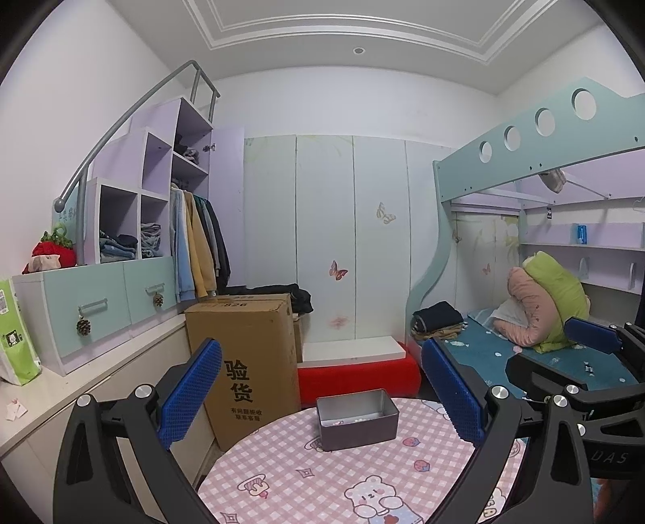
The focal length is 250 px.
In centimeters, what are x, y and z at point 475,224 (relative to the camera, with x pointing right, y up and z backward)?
(120.3, 36.3, -170.9)

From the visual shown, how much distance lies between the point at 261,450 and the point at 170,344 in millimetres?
704

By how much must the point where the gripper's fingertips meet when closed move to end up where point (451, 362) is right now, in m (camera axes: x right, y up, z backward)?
(0.052, -0.003, 0.043)

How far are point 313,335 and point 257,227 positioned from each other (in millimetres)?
855

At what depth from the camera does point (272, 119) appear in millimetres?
1600

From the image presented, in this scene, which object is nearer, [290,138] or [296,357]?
[296,357]

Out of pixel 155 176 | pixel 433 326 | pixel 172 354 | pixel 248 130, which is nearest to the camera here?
pixel 172 354

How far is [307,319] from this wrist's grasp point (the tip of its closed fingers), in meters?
1.645

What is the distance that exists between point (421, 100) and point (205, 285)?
212.5 centimetres

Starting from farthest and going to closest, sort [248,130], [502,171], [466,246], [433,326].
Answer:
[466,246], [248,130], [433,326], [502,171]

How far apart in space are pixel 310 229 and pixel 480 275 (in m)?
1.405

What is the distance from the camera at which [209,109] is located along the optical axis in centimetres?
152.5

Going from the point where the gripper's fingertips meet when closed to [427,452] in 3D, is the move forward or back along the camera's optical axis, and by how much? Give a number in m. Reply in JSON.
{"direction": "forward", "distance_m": 0.202}

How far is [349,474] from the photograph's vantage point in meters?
0.310

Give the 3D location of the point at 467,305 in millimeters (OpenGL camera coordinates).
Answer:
(1161, -288, -1769)

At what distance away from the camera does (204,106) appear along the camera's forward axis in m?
1.527

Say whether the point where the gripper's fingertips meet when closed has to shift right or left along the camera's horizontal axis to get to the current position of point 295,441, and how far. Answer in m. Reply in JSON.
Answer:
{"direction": "left", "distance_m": 0.056}

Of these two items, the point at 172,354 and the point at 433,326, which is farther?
the point at 433,326

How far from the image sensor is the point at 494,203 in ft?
5.467

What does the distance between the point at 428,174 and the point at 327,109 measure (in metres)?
0.909

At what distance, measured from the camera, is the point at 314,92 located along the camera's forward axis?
1.593 meters

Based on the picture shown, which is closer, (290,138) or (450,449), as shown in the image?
(450,449)

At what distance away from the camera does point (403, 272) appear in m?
1.737

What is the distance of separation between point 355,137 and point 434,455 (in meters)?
1.851

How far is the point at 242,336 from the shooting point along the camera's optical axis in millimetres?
969

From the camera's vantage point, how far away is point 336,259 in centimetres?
171.3

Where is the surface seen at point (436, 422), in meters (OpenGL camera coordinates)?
(0.234, -0.318, -0.412)
